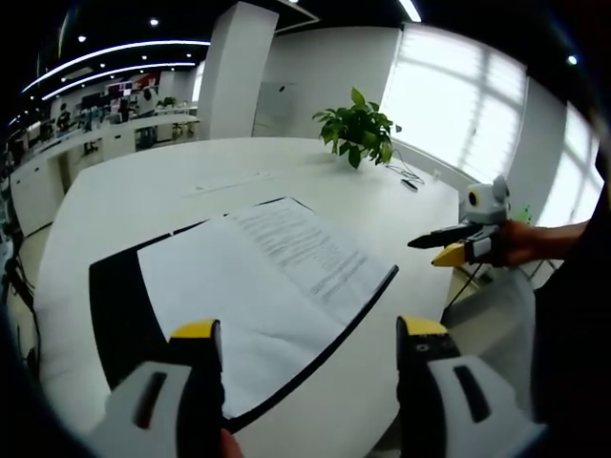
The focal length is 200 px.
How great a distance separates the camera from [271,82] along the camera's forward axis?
9.271 feet

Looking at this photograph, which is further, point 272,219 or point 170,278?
point 272,219

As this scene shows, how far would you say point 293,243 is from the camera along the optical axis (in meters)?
0.353

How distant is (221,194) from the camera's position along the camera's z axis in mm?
464

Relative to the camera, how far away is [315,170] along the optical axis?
30.44 inches

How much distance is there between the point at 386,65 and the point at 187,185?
2.715 meters

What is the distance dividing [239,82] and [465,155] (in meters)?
3.048

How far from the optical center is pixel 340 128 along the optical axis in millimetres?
818

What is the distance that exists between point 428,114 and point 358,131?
181.2 cm

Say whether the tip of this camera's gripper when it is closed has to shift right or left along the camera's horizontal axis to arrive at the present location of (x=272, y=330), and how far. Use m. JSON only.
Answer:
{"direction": "left", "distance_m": 0.045}

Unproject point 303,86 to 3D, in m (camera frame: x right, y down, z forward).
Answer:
(-0.072, -2.223, 2.573)

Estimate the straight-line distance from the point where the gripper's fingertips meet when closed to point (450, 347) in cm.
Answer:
8.1

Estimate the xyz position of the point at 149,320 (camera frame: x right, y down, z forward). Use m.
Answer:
(-0.198, 0.115, 0.174)

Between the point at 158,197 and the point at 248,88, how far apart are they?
9.127 ft

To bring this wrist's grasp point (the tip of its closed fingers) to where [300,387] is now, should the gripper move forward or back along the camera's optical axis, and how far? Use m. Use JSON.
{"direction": "forward", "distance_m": 0.051}

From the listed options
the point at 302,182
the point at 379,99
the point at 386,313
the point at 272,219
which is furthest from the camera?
the point at 379,99

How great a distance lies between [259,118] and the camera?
3.270m

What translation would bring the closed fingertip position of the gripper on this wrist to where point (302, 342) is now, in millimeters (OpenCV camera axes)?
(-10, 73, 93)

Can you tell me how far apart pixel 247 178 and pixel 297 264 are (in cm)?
36.7

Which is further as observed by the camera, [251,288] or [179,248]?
[179,248]

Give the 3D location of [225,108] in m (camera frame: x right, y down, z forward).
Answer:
(-1.139, -1.676, 2.269)

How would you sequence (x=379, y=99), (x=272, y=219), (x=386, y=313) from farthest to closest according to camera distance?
(x=379, y=99) → (x=272, y=219) → (x=386, y=313)

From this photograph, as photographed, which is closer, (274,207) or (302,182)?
(274,207)

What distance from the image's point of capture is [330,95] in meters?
2.390

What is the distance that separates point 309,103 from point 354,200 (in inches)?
106.90

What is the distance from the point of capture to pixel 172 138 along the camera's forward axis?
361.3 cm

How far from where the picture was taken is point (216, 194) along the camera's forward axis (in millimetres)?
460
